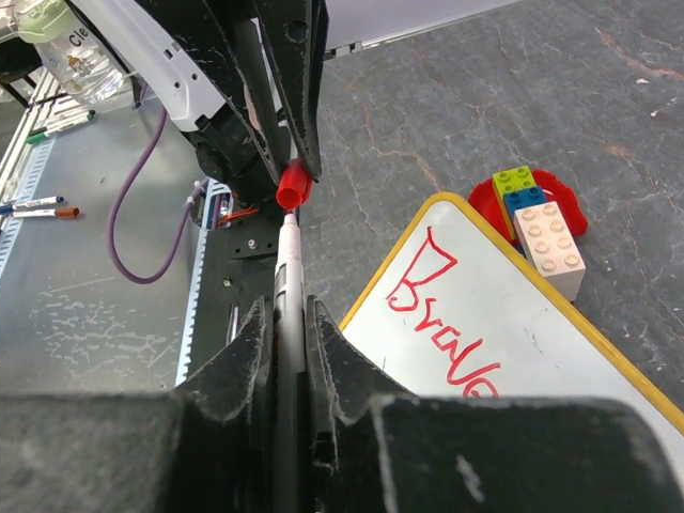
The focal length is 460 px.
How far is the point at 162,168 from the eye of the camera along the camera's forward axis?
661mm

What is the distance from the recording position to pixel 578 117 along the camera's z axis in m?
0.514

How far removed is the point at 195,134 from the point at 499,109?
1.128ft

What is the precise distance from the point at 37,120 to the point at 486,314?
35.62 inches

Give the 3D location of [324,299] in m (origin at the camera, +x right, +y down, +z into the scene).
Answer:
(-0.020, 0.045, 0.483)

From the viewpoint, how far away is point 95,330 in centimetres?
53.9

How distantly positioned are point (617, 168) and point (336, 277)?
29.4 centimetres

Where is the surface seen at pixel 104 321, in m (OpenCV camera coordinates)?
(-0.294, 0.080, 0.543)

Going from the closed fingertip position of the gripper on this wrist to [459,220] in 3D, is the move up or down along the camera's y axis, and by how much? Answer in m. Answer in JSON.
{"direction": "up", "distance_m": 0.040}

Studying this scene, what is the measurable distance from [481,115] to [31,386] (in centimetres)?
62.5

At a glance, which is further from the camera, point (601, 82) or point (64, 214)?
point (64, 214)

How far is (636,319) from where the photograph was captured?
0.400 meters

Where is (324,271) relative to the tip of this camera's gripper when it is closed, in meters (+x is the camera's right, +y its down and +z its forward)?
(-0.004, 0.000, 0.351)

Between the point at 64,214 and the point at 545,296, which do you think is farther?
the point at 64,214

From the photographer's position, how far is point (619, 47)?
21.47 inches

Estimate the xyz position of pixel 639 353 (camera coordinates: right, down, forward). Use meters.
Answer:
(0.234, 0.077, 0.387)

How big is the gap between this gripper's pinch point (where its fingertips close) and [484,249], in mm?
178

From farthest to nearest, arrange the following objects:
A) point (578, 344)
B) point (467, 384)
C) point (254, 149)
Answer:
point (254, 149), point (467, 384), point (578, 344)

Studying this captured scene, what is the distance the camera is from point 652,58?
527 millimetres

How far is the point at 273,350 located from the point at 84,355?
20.21 inches

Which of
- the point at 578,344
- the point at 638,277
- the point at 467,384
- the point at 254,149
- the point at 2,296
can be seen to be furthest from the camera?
the point at 2,296

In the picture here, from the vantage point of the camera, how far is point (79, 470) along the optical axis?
30 mm

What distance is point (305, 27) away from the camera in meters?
0.165

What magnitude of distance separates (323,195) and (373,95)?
165mm

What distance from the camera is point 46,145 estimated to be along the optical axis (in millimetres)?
776

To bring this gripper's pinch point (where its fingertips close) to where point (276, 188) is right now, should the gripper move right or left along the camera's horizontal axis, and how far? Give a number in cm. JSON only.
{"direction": "left", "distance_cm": 6.3}

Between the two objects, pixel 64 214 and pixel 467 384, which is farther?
pixel 64 214
